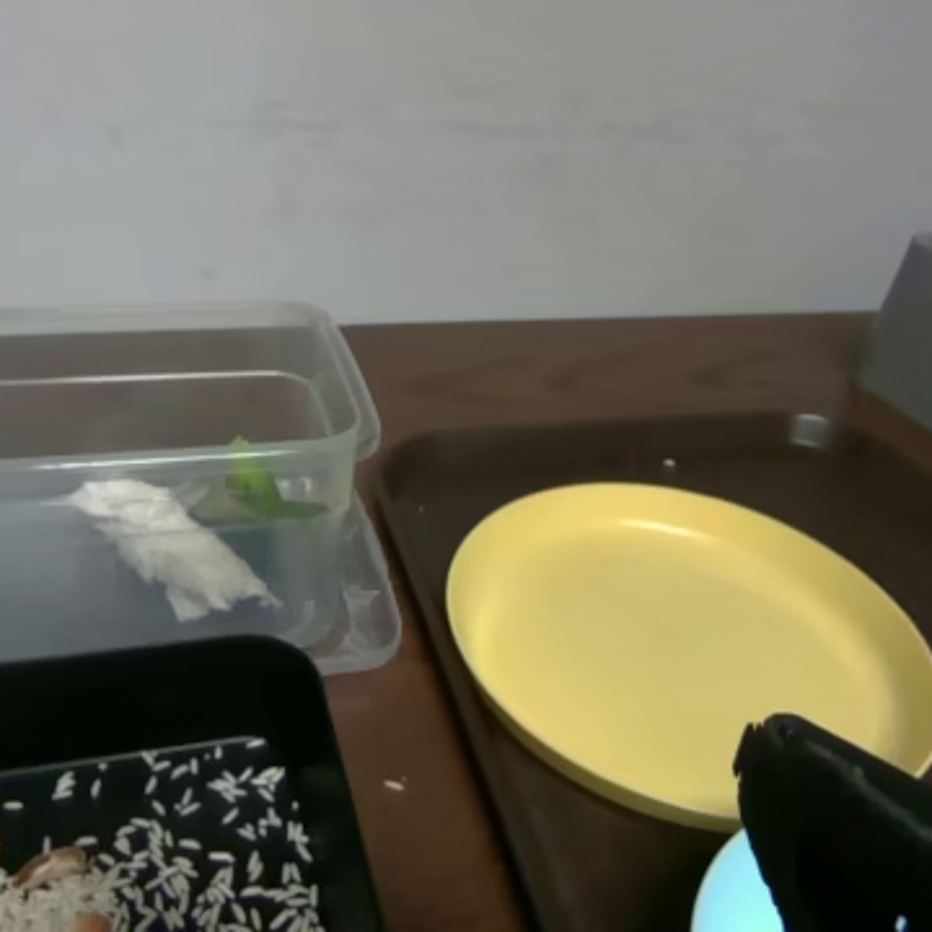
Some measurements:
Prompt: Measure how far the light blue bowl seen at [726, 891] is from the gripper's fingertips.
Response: 6.4 in

